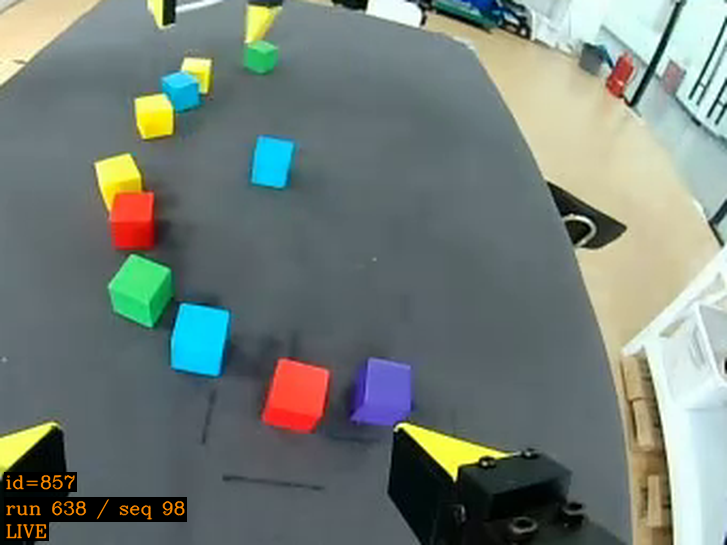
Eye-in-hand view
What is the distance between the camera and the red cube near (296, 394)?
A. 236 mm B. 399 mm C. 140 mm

A

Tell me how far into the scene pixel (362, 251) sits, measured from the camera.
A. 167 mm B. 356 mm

B

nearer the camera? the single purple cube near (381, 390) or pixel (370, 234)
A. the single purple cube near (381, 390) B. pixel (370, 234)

A

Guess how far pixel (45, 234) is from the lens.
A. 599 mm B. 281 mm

B

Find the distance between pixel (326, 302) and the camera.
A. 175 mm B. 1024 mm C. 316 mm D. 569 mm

C

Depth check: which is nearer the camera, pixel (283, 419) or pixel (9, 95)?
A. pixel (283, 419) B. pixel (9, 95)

A

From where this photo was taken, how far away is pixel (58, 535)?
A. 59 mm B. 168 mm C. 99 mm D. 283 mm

B

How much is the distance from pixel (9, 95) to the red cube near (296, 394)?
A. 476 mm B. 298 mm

A

